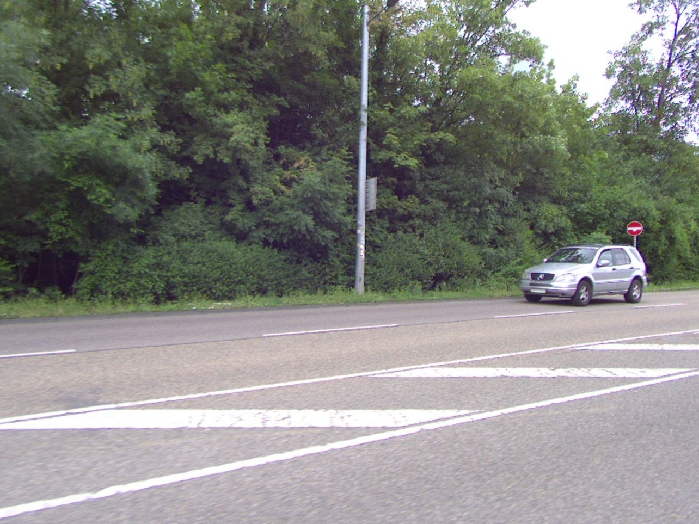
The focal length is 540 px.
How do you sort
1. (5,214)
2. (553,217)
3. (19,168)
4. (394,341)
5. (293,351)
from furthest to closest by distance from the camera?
1. (553,217)
2. (5,214)
3. (19,168)
4. (394,341)
5. (293,351)

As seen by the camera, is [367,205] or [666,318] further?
[367,205]

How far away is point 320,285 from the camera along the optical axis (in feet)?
52.3

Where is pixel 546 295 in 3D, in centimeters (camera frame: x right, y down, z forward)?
(576, 94, 1635)

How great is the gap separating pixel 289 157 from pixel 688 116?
24151 millimetres

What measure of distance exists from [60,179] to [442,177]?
1251 centimetres

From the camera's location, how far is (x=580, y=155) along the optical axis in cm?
2496

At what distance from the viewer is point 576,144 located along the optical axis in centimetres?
2584

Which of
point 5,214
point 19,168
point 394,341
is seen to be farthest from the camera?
point 5,214

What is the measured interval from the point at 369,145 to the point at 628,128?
20432 millimetres

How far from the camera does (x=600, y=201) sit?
78.1ft

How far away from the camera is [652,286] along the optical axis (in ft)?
66.3

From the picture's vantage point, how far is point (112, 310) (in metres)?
11.0

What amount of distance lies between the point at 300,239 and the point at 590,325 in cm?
785

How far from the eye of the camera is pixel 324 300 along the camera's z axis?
1394cm

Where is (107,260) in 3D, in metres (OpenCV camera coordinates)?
(-5.57, -0.03, 11.92)

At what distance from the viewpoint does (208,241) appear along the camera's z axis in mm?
13753

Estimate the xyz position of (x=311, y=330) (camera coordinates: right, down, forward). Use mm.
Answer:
(-683, 1152, 9436)

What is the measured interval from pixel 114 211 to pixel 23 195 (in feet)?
6.94

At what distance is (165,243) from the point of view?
12587 mm

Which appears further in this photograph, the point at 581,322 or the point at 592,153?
the point at 592,153

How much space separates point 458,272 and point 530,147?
6.95 meters

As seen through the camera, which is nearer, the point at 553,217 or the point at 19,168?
the point at 19,168
